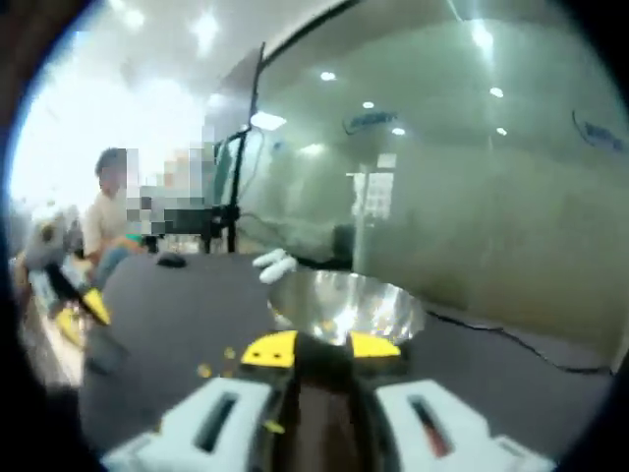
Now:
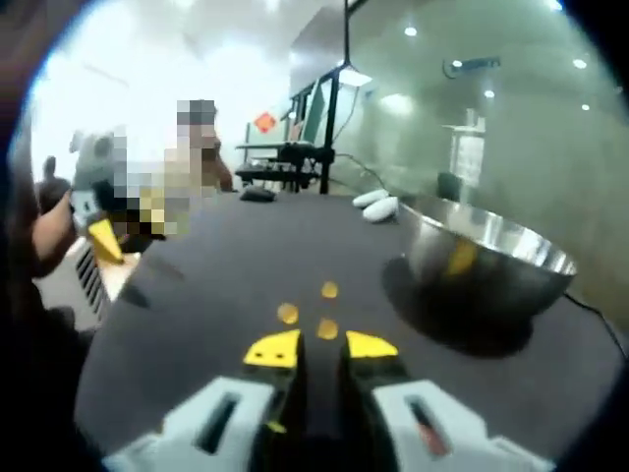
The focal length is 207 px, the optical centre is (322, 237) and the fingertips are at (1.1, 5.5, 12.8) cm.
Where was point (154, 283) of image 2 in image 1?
[105, 353]
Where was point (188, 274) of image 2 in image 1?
[127, 345]
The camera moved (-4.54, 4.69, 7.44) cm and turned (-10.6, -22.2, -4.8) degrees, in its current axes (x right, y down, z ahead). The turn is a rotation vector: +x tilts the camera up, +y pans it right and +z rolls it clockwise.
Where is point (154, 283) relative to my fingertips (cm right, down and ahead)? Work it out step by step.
In image 1: (105, 353)
Lens distortion: too large to triangulate
Estimated depth ~ 15.8 cm
Right of the camera ~ -17.4 cm
Down from the camera ~ 4.8 cm
From the fingertips = (right, down, depth) - fingertips = (-17.4, 4.8, 15.8) - (1.1, 5.5, 12.8) = (-18.5, -0.7, 3.0) cm
If I closed now, would that point be between the fingertips? no
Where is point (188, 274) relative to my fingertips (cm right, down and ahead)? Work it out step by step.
In image 1: (127, 345)
Lens distortion: too large to triangulate
Estimated depth ~ 18.6 cm
Right of the camera ~ -14.5 cm
Down from the camera ~ 4.0 cm
From the fingertips = (right, down, depth) - fingertips = (-14.5, 4.0, 18.6) - (1.1, 5.5, 12.8) = (-15.6, -1.5, 5.8) cm
If I closed now, would that point be between the fingertips? no
